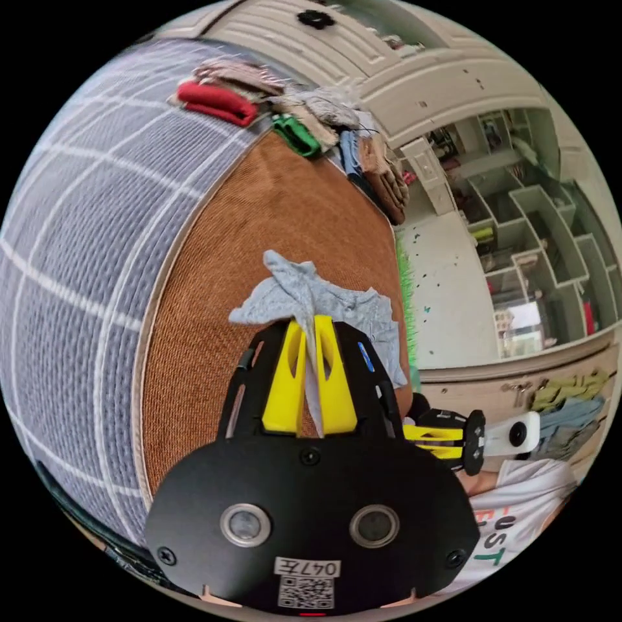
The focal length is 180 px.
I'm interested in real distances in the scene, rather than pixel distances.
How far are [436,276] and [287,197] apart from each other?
259.1 centimetres

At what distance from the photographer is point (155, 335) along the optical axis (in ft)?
0.833

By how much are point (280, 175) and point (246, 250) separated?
1.203ft

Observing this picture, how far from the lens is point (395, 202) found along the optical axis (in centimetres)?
104.3

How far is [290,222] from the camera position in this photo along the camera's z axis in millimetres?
540

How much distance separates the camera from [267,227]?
47.6cm

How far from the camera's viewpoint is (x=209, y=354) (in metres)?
0.321

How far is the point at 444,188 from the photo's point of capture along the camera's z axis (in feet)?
5.693

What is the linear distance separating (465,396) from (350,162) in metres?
2.730

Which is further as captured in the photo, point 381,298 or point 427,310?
point 427,310

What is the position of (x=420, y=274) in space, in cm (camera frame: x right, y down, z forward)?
(167.7, -65.4, 249.5)

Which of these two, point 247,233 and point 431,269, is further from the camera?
point 431,269

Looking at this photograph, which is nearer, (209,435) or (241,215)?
(209,435)

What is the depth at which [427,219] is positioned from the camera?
245.1 cm

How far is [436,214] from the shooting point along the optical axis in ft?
7.581

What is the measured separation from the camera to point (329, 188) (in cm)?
74.4

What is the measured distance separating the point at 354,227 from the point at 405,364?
0.764 m

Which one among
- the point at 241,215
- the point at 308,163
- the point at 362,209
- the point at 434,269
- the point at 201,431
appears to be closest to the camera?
the point at 201,431

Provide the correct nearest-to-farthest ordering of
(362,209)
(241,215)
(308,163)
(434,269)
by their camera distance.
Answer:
1. (241,215)
2. (308,163)
3. (362,209)
4. (434,269)

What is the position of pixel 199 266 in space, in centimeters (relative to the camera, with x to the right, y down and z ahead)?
(-23.9, -10.6, 33.4)

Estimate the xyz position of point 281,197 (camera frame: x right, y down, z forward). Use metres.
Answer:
(-0.103, -0.395, 0.529)

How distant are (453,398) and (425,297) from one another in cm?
148.0

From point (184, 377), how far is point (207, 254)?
0.260 metres
